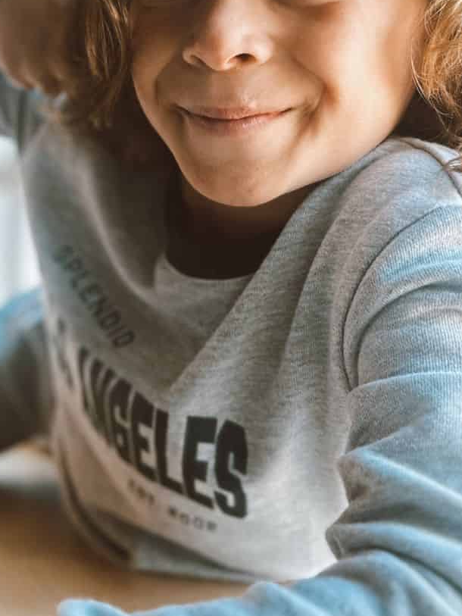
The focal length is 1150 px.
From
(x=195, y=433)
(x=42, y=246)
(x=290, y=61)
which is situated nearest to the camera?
(x=290, y=61)

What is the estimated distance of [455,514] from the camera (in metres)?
0.44

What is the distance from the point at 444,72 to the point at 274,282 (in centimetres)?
14

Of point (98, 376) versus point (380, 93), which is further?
point (98, 376)

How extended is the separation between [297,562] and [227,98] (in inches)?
12.9

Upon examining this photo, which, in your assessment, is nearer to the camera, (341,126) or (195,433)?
(341,126)

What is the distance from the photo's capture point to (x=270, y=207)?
649 mm

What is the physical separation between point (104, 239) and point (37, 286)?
0.40 m

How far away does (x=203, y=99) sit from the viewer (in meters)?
0.55

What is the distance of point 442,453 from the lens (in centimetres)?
46

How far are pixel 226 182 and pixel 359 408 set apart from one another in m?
0.14

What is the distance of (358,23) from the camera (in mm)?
544

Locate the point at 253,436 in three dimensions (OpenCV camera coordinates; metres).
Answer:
(0.01, 0.07, 0.65)

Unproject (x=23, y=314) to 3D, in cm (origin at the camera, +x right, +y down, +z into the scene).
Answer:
(-20, 1, 112)

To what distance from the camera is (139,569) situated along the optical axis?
2.65 feet

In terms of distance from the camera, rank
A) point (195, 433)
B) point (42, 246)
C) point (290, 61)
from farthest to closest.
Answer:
point (42, 246), point (195, 433), point (290, 61)

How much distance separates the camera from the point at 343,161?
587mm

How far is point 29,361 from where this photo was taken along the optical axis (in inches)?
43.2

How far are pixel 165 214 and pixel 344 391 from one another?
0.69 ft

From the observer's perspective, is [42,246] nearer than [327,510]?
No

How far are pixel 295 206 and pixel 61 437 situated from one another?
36 centimetres

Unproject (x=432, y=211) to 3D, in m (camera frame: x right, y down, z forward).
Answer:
(0.09, -0.04, 0.54)

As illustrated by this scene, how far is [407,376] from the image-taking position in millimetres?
483
